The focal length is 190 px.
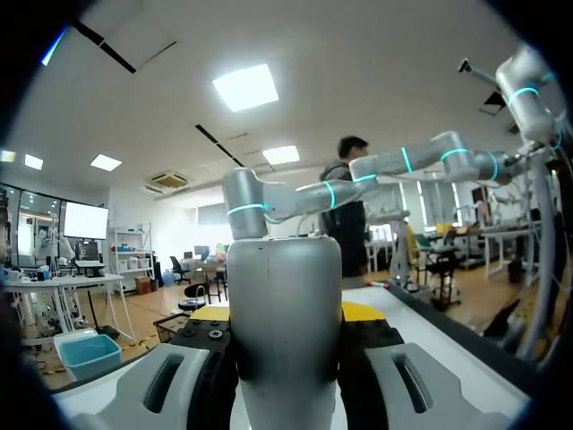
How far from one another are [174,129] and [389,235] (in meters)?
5.291

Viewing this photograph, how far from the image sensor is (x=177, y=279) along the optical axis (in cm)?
454.6

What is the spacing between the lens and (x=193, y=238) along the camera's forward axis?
5322 mm

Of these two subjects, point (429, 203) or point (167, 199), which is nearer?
point (429, 203)

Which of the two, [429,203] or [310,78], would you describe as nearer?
[310,78]

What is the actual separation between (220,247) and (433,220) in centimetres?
467.7

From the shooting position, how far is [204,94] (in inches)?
63.62

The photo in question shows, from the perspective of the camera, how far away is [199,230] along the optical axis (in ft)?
17.283

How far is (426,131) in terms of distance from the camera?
246.5 centimetres

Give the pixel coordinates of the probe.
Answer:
[287, 313]

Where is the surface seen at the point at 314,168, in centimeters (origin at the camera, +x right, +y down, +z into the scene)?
(52.8, -117.7, 409.1)

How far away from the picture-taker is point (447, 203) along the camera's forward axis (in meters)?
3.620

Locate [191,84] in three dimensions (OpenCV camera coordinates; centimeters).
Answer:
(-105.1, -144.6, 140.1)

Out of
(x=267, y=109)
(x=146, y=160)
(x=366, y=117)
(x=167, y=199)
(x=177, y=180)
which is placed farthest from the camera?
(x=167, y=199)

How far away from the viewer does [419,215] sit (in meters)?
4.277

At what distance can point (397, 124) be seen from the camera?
2434 mm

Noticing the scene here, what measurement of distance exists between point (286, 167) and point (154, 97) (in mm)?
3063

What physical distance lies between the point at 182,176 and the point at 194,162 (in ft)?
2.437
